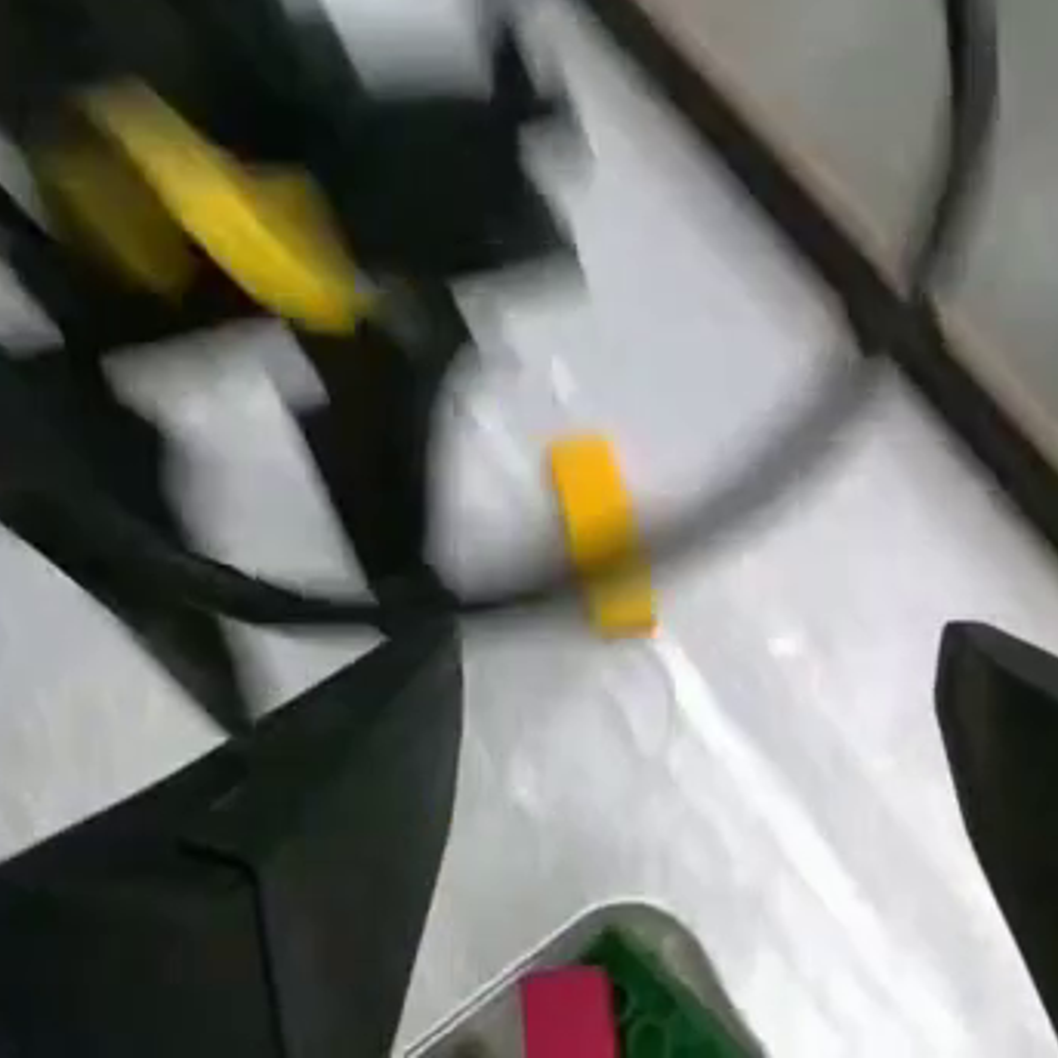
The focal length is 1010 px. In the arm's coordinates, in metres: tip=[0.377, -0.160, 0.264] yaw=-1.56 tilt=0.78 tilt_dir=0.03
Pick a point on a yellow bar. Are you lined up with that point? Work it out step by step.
Yellow bar: pixel (596, 529)
Where the gripper would land if lowered straight down: (654, 866)
Error right in the image ≈ -0.020 m
Error up in the image ≈ 0.120 m
Image right, in the arm's axes = (cos(yaw), sin(yaw)) = (cos(-1.56), sin(-1.56)) = (0.011, -1.000)
Image up, in the arm's axes = (-sin(yaw), cos(yaw)) = (1.000, 0.011)
Move = error right × image right + error up × image up = -0.020 × (0.011, -1.000) + 0.120 × (1.000, 0.011) = (0.120, 0.021) m
Goal = tip + move = (0.377, -0.160) + (0.120, 0.021) = (0.497, -0.139) m
Distance to move = √(0.120² + 0.021²) = 0.122 m
Lined up (within 0.02 m)? 0.122 ≥ 0.02, so no
